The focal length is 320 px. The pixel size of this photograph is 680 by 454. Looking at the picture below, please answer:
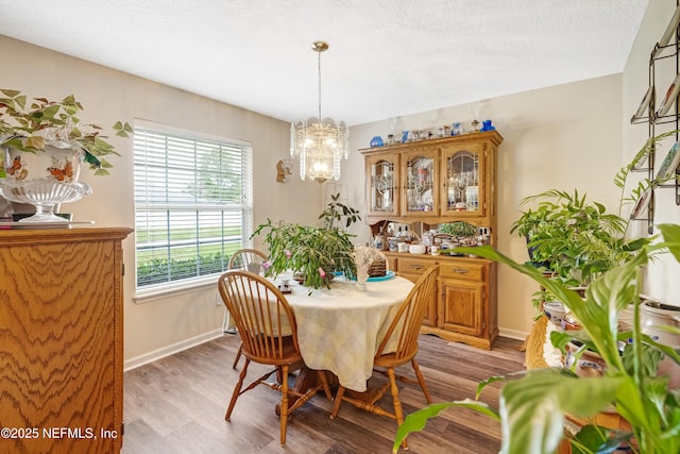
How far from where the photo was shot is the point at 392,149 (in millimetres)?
3691

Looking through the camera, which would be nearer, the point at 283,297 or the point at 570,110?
the point at 283,297

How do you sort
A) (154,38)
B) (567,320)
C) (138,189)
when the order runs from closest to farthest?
(567,320) → (154,38) → (138,189)

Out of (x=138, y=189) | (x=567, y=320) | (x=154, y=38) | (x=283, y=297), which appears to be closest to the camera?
(x=567, y=320)

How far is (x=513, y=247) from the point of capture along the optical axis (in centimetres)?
330

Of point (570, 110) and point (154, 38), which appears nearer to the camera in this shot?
point (154, 38)

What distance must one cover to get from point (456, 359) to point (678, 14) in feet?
8.46

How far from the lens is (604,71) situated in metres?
2.77

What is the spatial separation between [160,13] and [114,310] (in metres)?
1.81

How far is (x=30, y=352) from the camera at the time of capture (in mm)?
889

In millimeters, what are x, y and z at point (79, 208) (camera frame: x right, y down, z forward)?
(-2026, -140, 2451)

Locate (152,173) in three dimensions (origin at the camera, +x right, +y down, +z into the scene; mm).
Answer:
(-1741, -493, 2930)

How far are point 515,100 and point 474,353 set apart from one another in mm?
2568

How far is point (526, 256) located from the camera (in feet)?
10.6

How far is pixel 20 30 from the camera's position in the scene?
2.07 meters

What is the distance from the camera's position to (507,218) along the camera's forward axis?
333 cm

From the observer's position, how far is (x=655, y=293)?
1763 millimetres

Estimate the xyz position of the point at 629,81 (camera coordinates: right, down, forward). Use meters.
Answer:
(2.28, -1.14, 2.48)

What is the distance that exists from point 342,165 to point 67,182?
371 cm

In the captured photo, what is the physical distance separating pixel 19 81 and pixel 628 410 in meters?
3.39

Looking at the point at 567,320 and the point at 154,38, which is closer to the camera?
the point at 567,320

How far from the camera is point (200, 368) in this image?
2.70 meters

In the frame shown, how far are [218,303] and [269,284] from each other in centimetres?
197
